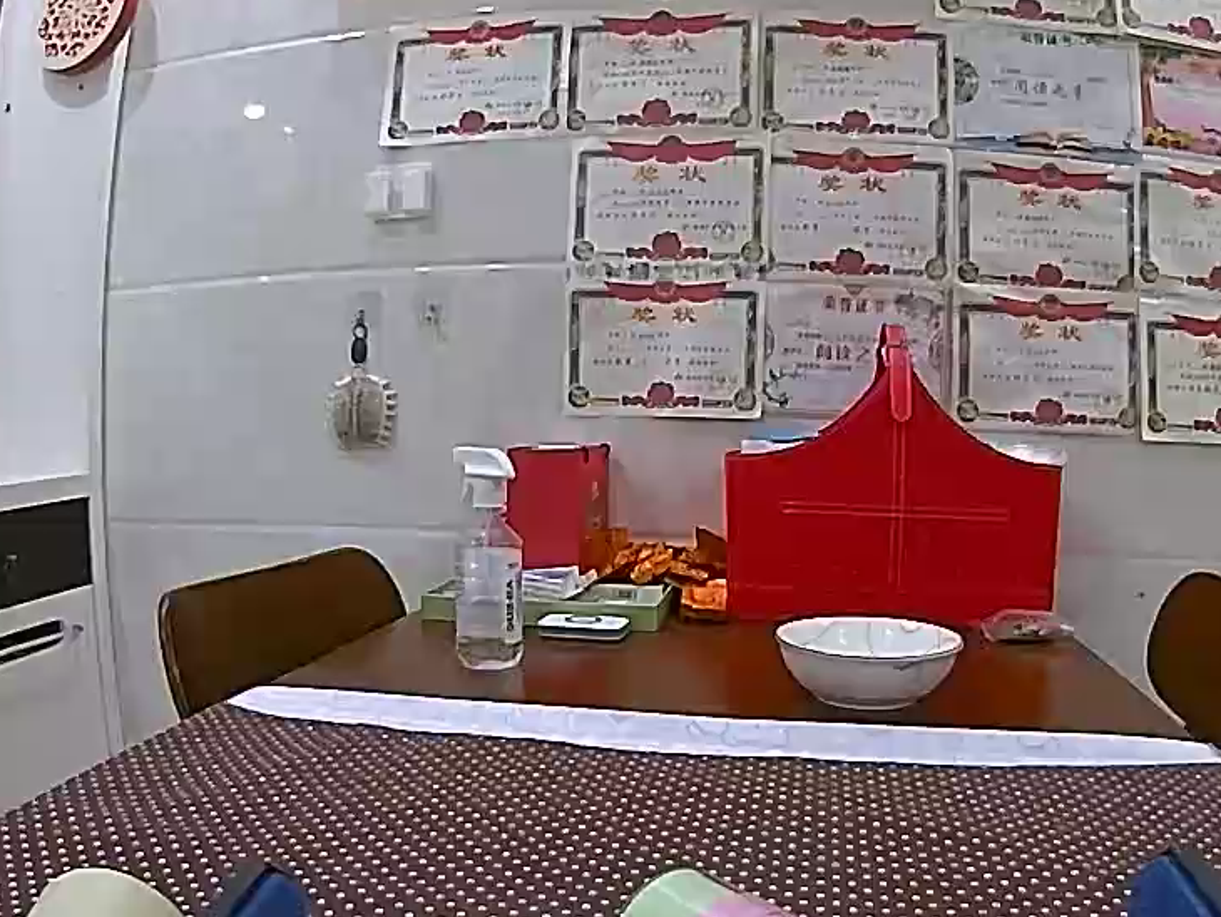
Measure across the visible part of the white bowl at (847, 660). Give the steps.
True size: about 14.9 cm
Opposite edges: (786, 662), (954, 662)
Apparent size = 954 - 786 = 168 px
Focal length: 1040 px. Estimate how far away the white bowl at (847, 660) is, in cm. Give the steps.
Distance = focal length * true size / apparent size = 1040 * 14.9 / 168 = 92.2 cm
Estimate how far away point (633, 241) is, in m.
1.44
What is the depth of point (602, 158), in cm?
142.6
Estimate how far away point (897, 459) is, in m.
1.24
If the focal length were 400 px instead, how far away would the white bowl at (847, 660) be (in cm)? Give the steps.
Distance = focal length * true size / apparent size = 400 * 14.9 / 168 = 35.5 cm
